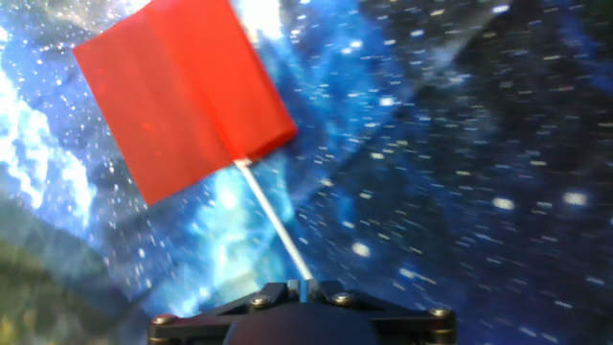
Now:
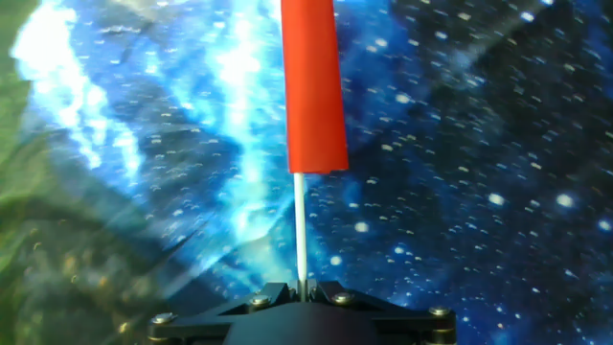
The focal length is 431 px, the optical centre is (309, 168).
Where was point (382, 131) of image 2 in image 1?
[370, 138]
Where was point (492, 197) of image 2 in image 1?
[498, 202]
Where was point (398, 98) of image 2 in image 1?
[382, 101]
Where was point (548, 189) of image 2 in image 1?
[553, 187]
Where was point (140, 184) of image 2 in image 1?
[93, 222]
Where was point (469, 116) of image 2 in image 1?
[459, 115]
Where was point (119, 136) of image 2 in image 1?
[66, 167]
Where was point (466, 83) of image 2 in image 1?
[451, 81]
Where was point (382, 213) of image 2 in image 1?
[381, 230]
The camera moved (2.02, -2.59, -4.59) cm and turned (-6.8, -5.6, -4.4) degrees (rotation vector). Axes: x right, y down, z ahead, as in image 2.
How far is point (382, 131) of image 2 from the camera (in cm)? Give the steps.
Same point in image 1: (370, 138)
Lens distortion: small
Without the rotation = (370, 138) rotated by (6.8, 5.6, 4.4) degrees = (419, 91)
Parallax in y = 91 - 131 = -40 px
Pixels from centre = 91 - 168 = -77 px
Depth = (focal length * move down - pixels from centre * move ahead) / parallax = (431 * (-2.59) - (-77) * (-4.59)) / (-40) = (-1116.29 - 353.43) / (-40) = -1469.72 / (-40) = 36.7 cm
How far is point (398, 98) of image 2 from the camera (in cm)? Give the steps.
Same point in image 1: (382, 101)
Lens distortion: small
Without the rotation = (382, 101) rotated by (6.8, 5.6, 4.4) degrees = (436, 53)
Parallax in y = 53 - 98 = -45 px
Pixels from centre = 53 - 168 = -115 px
Depth = (focal length * move down - pixels from centre * move ahead) / parallax = (431 * (-2.59) - (-115) * (-4.59)) / (-45) = (-1116.29 - 527.85) / (-45) = -1644.14 / (-45) = 36.5 cm
